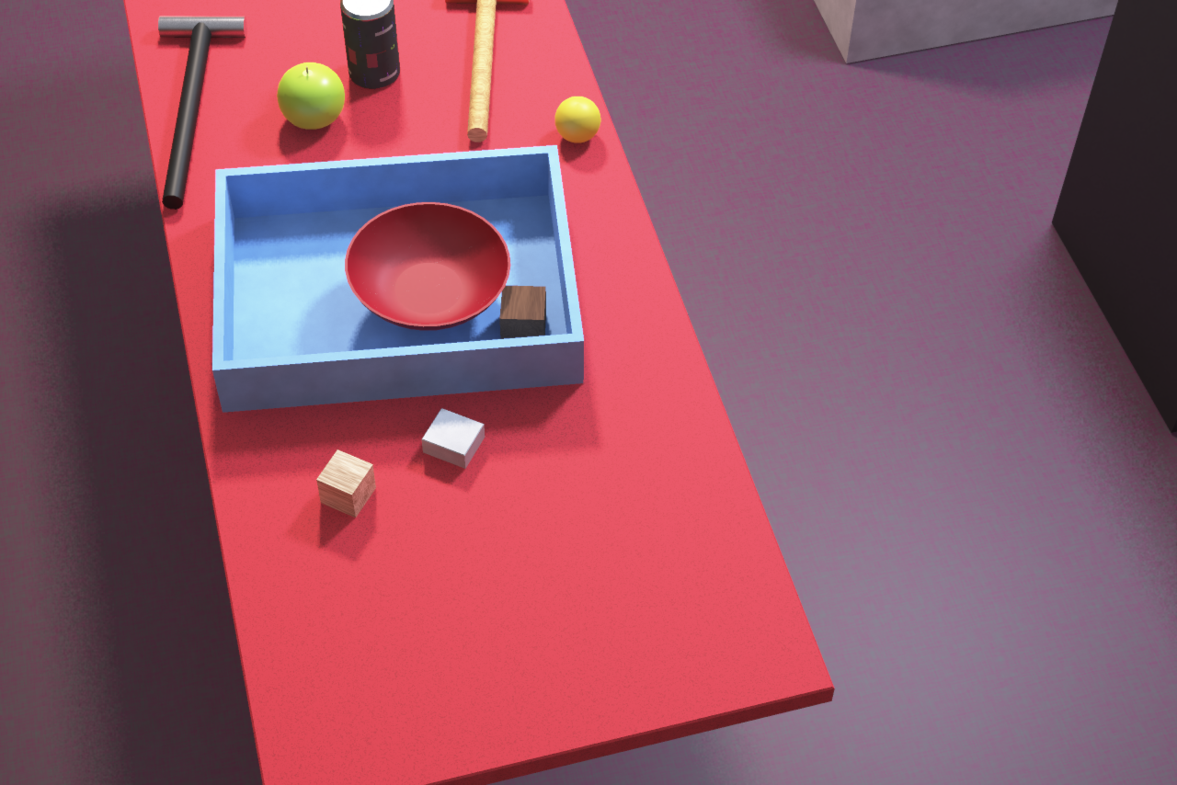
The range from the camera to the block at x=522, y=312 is 209 centimetres.
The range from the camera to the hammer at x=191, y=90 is 234 centimetres.
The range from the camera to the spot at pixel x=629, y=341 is 213 centimetres.
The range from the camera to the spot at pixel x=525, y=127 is 234 centimetres.
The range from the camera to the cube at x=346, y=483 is 195 centimetres.
